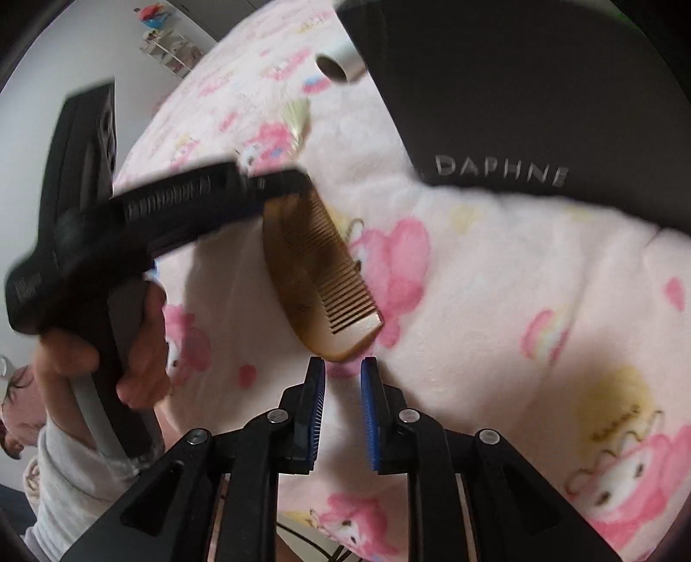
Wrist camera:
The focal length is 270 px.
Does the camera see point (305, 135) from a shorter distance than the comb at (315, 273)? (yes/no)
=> no
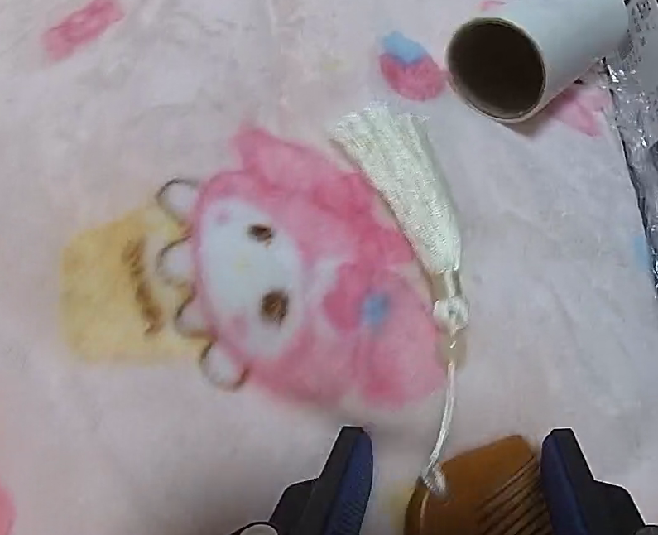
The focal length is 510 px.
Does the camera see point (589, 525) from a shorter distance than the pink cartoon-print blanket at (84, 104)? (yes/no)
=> yes
